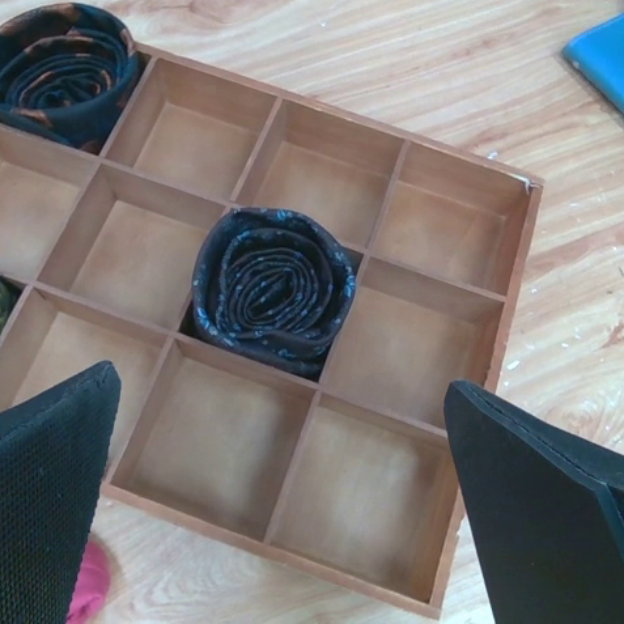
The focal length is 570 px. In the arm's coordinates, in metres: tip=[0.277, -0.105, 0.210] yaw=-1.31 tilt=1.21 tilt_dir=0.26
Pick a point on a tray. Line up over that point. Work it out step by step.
Tray: at (294, 466)
Spot straight below the gripper: (275, 454)
Error right in the picture: about 0.011 m
Error up in the picture: about -0.009 m
Picture right, in the arm's axes = (cos(yaw), sin(yaw)) = (cos(-1.31), sin(-1.31)) = (0.258, -0.966)
Picture up, in the arm's axes = (-sin(yaw), cos(yaw)) = (0.966, 0.258)
Move = error right * picture right + error up * picture up = 0.011 * (0.258, -0.966) + (-0.009) * (0.966, 0.258) = (-0.006, -0.013) m
Goal = tip + move = (0.277, -0.105) + (-0.006, -0.013) = (0.271, -0.118) m
Length of the move = sqrt((-0.006)^2 + (-0.013)^2) = 0.014 m
Lined up before the move (within 0.02 m)? 0.014 < 0.02, so yes
